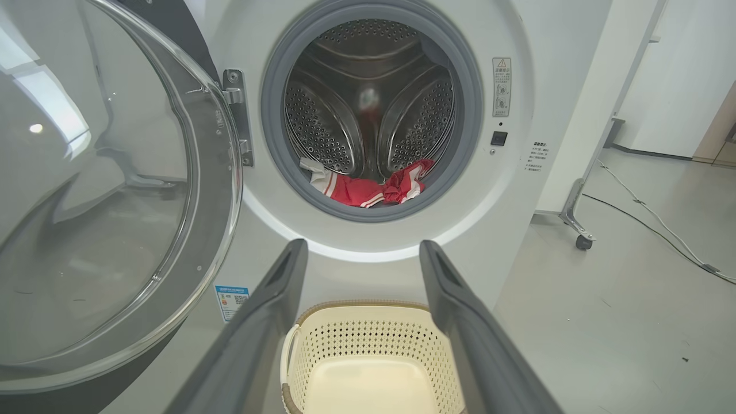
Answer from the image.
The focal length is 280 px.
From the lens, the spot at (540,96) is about 0.390 meters away.
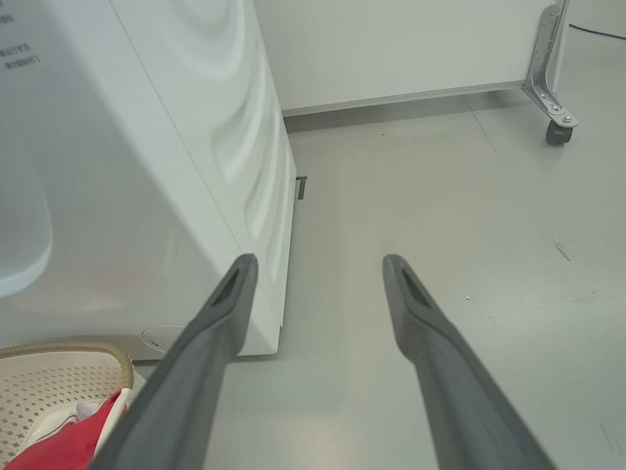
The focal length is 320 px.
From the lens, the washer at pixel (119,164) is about 0.212 meters away.
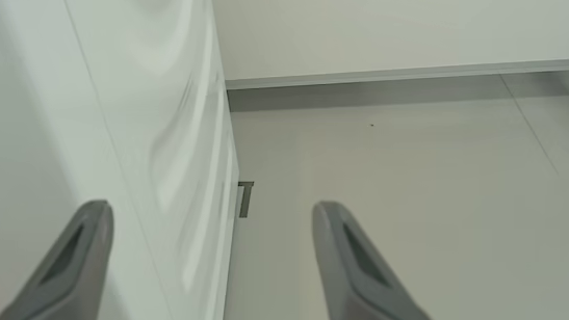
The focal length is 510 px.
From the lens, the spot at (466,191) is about 0.784 meters away.
